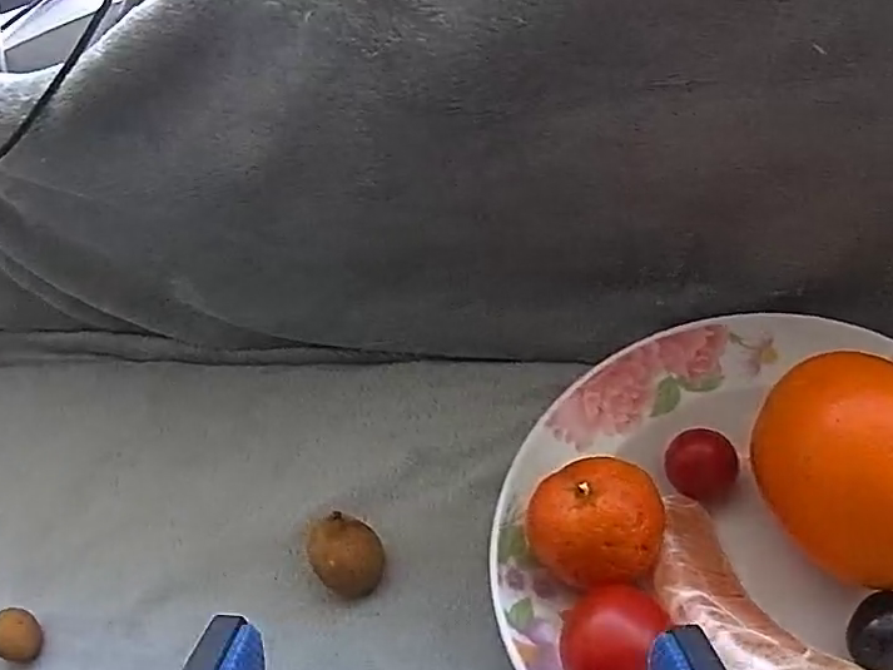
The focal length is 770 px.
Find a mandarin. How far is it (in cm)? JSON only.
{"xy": [596, 521], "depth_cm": 21.0}
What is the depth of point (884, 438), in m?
0.188
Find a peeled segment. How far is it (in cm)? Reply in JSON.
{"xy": [783, 650], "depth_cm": 19.4}
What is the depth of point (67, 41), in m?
0.261
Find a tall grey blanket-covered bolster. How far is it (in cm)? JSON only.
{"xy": [634, 110], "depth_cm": 22.3}
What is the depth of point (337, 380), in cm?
34.9
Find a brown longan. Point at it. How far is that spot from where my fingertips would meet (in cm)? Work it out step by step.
Where the fingertips would meet: at (455, 650), depth ≈ 12.9 cm
Brown longan: at (346, 555), depth ≈ 26.4 cm
Forward = object depth - fingertip depth = 26.4 - 12.9 = 13.5 cm
Right of the fingertips ≈ -3.7 cm
Down from the fingertips ≈ 0.4 cm
Distance = √(forward² + right² + down²) = √(13.5² + (-3.7)² + 0.4²) = 14.0 cm
